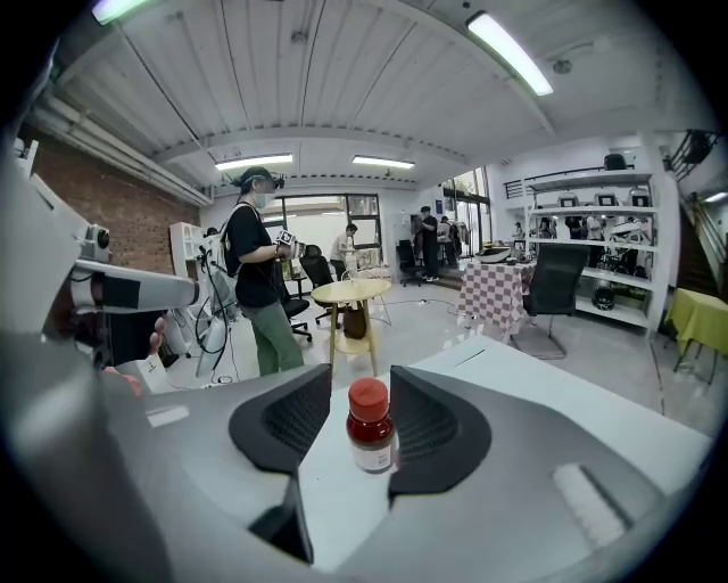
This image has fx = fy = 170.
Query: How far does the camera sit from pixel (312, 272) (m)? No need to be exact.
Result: Close to 2.12 metres.
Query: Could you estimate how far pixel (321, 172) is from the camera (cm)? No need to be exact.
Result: It's roughly 369 centimetres from the lens.
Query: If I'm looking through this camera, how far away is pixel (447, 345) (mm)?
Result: Roughly 1619 millimetres from the viewpoint.
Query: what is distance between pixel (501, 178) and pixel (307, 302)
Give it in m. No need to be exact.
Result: 5.86 metres
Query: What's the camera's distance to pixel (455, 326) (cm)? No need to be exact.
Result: Around 197 centimetres.
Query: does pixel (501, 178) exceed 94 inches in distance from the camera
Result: Yes
